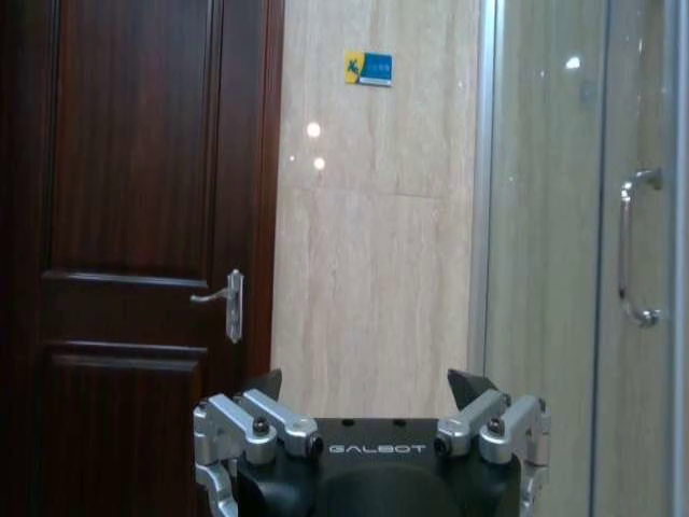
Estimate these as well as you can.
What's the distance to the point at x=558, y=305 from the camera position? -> roughly 24.1 in
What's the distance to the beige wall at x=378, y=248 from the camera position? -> roughly 34.7 in
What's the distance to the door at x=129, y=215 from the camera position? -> roughly 36.6 in
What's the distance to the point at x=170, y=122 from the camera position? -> roughly 37.2 in
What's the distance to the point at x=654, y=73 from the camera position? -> roughly 18.2 in
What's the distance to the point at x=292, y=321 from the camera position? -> roughly 33.8 in
